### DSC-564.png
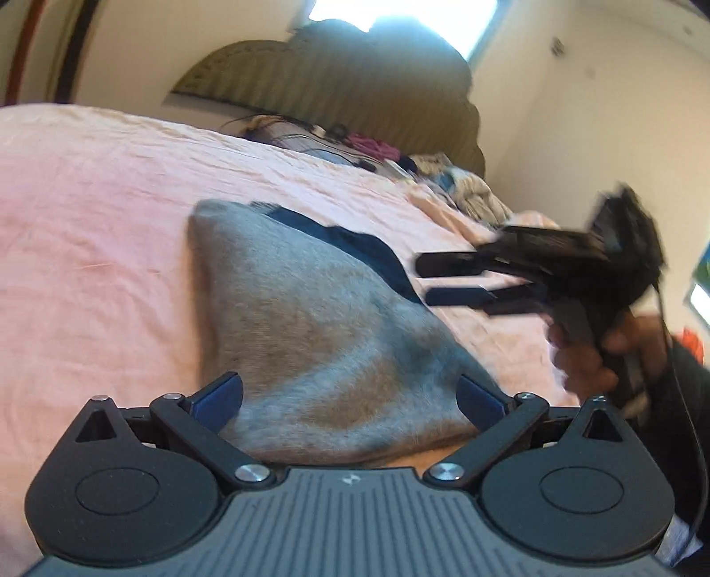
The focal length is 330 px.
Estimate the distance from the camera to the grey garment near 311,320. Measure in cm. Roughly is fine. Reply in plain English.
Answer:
I'd say 20 cm.
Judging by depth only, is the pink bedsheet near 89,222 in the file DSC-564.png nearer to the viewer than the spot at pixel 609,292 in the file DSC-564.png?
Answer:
no
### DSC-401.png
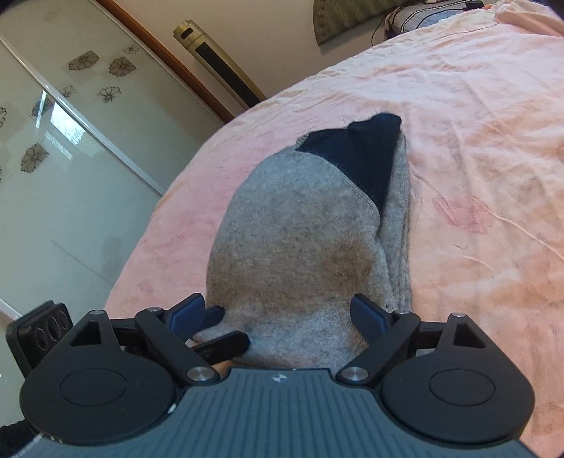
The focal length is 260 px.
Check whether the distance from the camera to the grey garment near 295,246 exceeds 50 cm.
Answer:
no
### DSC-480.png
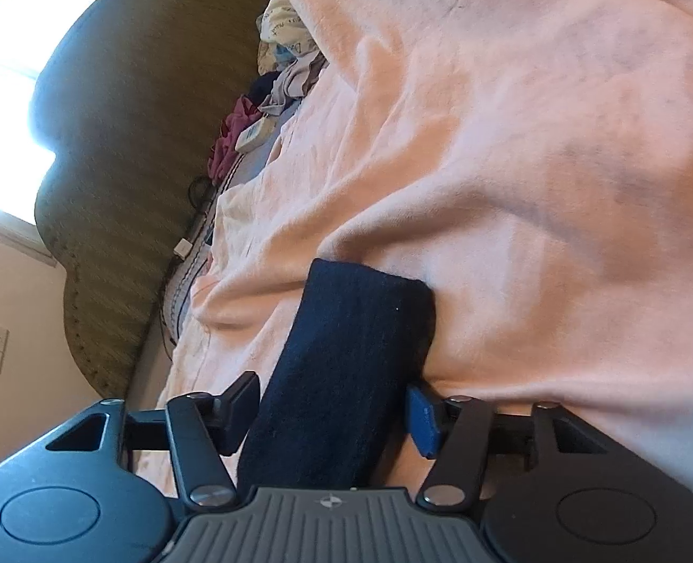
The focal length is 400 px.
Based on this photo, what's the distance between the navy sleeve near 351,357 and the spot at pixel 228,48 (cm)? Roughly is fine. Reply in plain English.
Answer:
146 cm or so.
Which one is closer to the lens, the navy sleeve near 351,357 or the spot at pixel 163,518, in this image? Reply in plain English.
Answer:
I'd say the spot at pixel 163,518.
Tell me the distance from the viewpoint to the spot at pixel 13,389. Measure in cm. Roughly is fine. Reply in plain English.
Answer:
About 96 cm from the camera.
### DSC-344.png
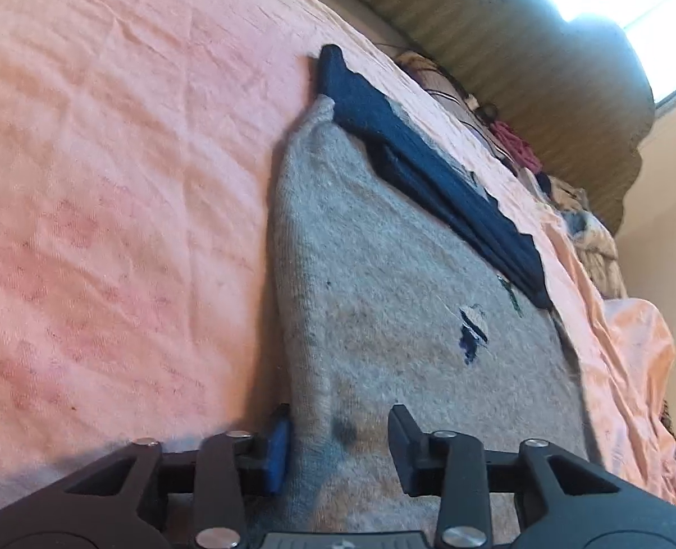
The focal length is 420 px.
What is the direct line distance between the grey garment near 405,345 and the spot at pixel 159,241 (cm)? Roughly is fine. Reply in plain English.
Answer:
Roughly 14 cm in a straight line.
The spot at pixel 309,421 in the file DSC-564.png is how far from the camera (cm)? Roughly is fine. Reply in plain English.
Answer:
It's about 15 cm away.
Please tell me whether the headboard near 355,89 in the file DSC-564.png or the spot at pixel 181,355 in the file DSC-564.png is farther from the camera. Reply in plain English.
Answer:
The headboard near 355,89 in the file DSC-564.png is farther.
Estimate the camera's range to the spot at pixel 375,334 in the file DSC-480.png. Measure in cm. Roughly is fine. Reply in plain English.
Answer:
It's about 13 cm away.
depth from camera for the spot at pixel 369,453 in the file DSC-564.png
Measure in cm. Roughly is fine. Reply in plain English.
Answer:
It's 16 cm away.
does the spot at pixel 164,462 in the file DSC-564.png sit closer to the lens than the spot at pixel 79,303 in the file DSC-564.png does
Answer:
yes
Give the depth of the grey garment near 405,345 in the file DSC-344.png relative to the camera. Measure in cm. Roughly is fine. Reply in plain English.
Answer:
It's roughly 23 cm from the lens.
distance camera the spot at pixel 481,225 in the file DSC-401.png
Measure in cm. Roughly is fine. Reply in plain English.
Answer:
That's 14 cm.
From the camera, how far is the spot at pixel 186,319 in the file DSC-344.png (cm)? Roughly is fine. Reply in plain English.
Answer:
About 14 cm from the camera.
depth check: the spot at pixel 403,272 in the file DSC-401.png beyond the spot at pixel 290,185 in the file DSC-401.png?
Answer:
no
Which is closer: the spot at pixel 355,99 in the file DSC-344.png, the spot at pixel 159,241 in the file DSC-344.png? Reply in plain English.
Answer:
The spot at pixel 159,241 in the file DSC-344.png is closest.
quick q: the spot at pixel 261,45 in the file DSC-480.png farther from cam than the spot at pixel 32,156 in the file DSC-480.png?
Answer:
yes
